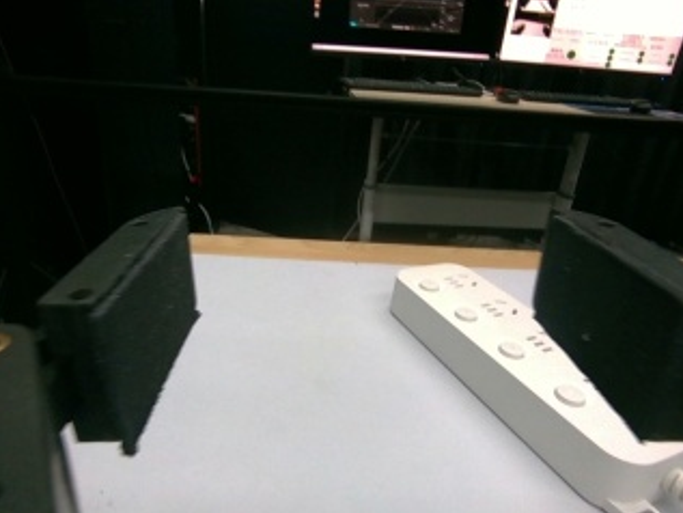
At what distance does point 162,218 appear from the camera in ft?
0.330

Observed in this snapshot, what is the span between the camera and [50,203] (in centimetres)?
125.2

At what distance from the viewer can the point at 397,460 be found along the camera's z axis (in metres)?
0.237

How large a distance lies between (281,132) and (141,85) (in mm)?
1028

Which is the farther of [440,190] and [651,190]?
[651,190]

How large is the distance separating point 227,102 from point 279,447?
3.217ft

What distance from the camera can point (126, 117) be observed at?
1.306 m

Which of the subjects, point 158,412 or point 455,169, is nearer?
point 158,412

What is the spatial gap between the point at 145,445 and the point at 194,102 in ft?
3.216

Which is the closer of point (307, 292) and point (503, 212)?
point (307, 292)

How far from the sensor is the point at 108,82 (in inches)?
41.24

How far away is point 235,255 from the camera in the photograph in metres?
0.497

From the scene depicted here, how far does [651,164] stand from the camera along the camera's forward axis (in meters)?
2.384

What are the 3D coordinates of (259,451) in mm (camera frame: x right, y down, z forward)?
(-41, 99, 235)

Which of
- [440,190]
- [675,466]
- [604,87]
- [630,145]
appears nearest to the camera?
[675,466]

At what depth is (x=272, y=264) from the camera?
0.439 m

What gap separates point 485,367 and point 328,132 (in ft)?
6.176

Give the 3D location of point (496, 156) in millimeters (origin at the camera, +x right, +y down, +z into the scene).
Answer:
(732, -474, 2224)

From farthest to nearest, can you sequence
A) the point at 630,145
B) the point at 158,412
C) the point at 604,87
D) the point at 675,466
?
1. the point at 630,145
2. the point at 604,87
3. the point at 158,412
4. the point at 675,466

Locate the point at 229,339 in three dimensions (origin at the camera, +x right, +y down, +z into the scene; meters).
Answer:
(-0.077, 0.057, 0.321)

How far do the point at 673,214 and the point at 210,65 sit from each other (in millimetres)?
2432

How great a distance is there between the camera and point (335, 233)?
87.63 inches

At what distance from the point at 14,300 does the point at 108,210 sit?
34.8 centimetres
